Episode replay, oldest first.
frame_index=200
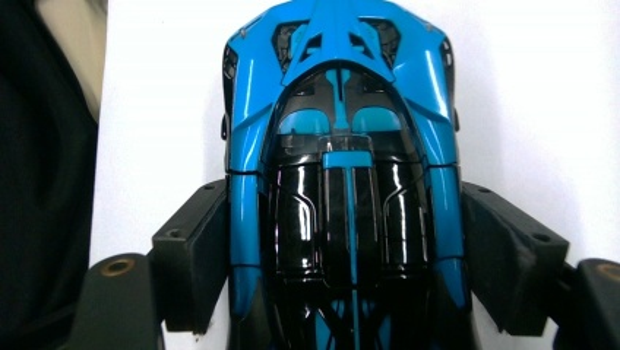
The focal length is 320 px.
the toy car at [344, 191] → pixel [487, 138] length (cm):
7
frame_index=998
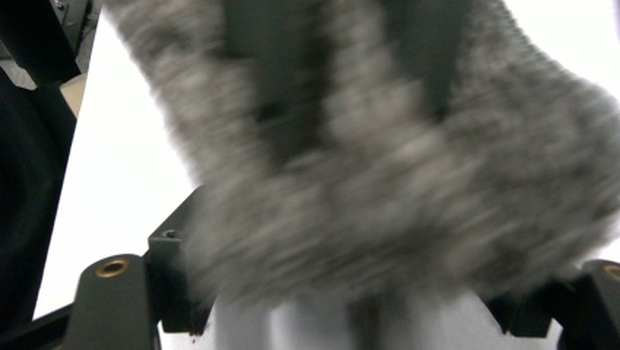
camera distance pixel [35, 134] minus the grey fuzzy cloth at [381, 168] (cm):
16
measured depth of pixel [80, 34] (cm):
103
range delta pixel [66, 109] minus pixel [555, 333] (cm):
15
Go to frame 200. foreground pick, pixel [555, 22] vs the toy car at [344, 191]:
toy car at [344, 191]
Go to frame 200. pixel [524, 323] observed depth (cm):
7
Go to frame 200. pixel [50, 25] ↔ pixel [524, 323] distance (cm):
27
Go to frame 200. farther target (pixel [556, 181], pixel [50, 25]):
pixel [50, 25]
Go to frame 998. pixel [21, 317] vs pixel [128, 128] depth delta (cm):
3
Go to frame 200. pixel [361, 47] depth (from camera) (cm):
8
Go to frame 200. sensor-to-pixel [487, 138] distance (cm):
11
